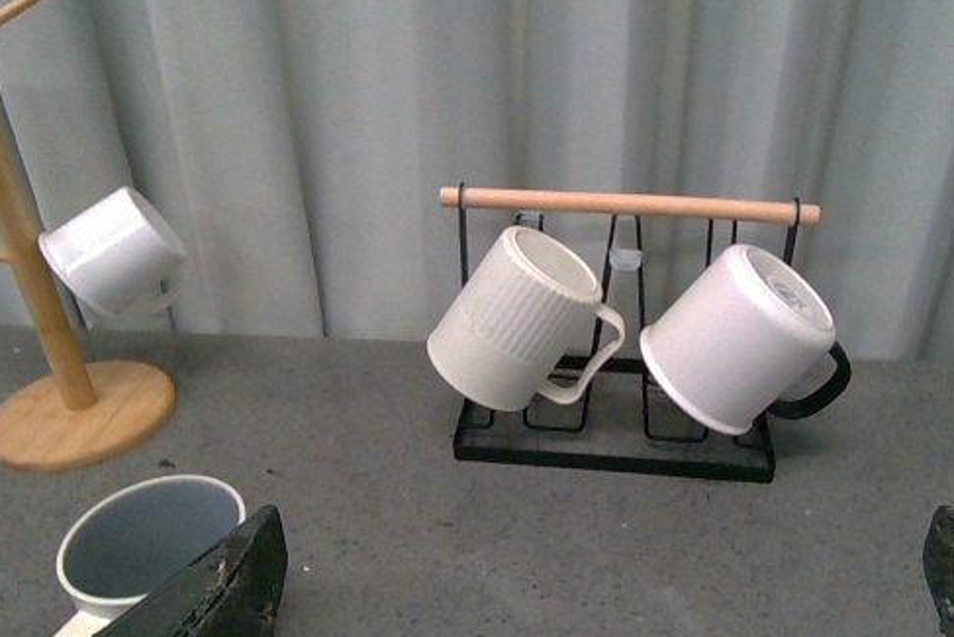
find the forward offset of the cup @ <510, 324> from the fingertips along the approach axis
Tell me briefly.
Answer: I'd say 34.6 centimeters.
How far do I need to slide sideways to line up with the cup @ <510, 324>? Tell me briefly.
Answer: 1.9 centimeters left.
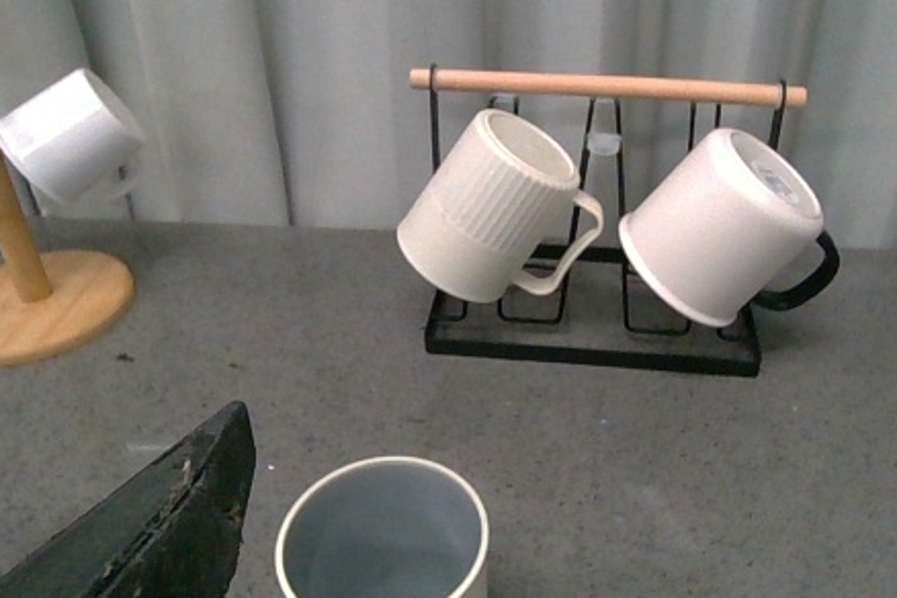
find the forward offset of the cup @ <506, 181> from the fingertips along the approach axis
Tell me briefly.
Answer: I'd say 34.7 centimeters.
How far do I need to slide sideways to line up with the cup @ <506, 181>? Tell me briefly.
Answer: 0.8 centimeters left.
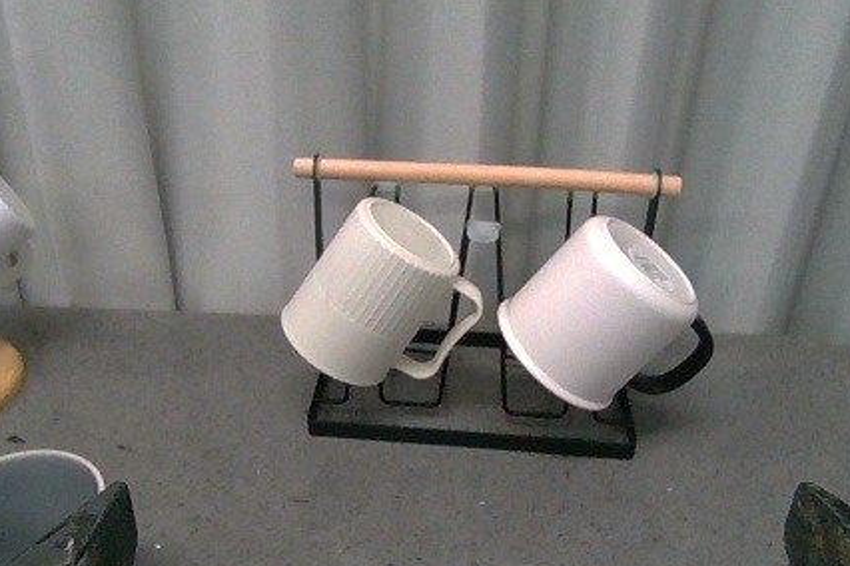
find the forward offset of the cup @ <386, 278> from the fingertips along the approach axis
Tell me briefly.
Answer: I'd say 34.5 centimeters.
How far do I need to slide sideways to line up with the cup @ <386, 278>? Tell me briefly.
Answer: 0.6 centimeters left.
